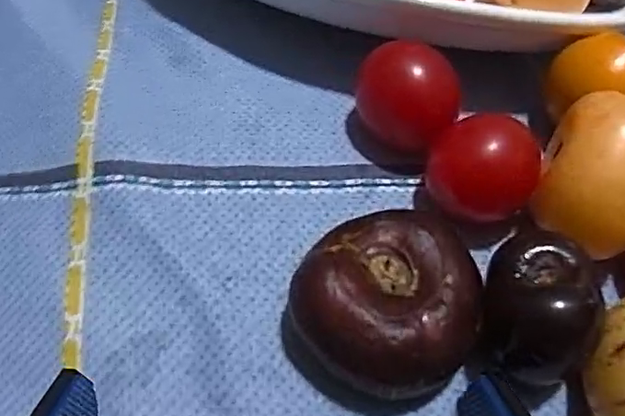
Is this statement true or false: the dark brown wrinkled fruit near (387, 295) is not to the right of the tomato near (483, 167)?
true
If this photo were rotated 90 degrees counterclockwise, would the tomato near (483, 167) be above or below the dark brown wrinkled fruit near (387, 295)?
above
